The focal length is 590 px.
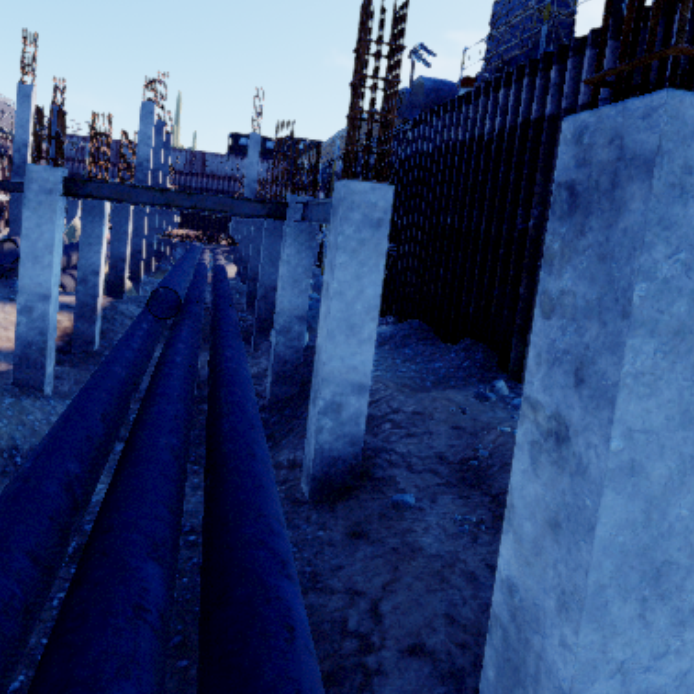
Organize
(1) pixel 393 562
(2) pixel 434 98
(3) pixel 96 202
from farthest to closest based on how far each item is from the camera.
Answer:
(2) pixel 434 98 > (3) pixel 96 202 > (1) pixel 393 562

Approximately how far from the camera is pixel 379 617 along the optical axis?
5.20m

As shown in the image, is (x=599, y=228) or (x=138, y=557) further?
(x=138, y=557)

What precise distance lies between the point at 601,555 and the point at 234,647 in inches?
79.0

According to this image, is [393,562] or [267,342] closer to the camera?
[393,562]

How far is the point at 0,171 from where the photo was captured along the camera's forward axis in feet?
117

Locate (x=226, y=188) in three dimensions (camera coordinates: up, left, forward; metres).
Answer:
(15.13, 11.40, 53.38)

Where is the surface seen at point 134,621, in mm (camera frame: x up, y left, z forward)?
(-1488, 1178, 3351)

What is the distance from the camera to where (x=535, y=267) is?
11213 millimetres

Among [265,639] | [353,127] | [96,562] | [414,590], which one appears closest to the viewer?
[265,639]

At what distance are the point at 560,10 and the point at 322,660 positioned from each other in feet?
47.3

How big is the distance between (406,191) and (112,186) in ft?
33.2

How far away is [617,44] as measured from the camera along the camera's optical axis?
9.08m

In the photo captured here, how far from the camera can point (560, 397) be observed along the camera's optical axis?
2.52 m

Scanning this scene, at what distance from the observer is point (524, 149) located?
38.5ft

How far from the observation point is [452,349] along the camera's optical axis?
1326 centimetres

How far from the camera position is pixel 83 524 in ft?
24.4

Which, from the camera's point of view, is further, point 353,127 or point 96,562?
point 353,127

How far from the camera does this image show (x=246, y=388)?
801 centimetres

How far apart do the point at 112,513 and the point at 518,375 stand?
28.9 feet

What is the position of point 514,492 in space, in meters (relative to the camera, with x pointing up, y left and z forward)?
(-0.65, -0.76, 2.84)

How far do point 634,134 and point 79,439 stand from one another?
523cm

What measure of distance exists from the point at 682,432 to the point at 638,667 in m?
0.93
